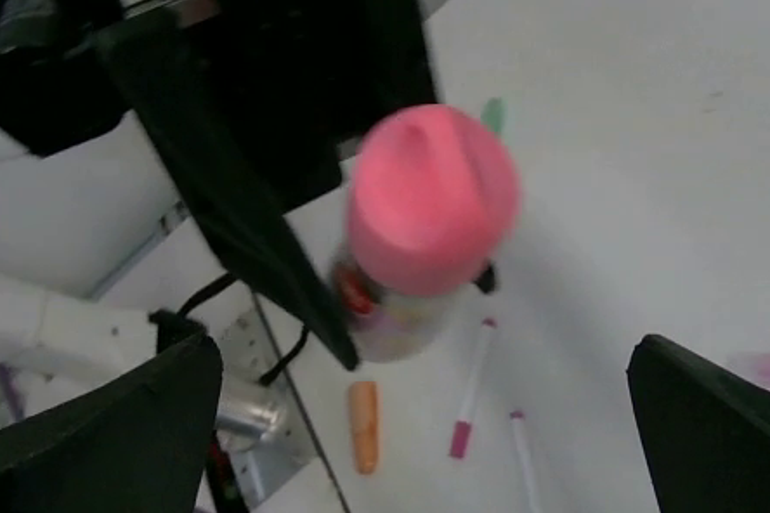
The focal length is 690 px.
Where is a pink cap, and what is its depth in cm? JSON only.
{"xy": [434, 198], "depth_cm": 15.9}
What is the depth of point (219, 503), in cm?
65.6
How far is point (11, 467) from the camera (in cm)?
7.8
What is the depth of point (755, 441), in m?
0.092
